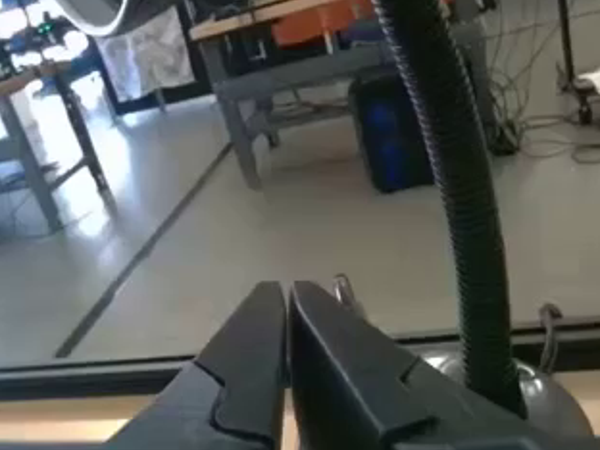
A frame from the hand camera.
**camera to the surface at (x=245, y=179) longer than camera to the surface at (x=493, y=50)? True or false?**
False.

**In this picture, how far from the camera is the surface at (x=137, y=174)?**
Approx. 3.95 metres.

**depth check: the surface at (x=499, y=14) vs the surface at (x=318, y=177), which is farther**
The surface at (x=499, y=14).

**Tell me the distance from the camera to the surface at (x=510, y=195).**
Approx. 2.49 metres.

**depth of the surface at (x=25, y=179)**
Approx. 3.43 metres.

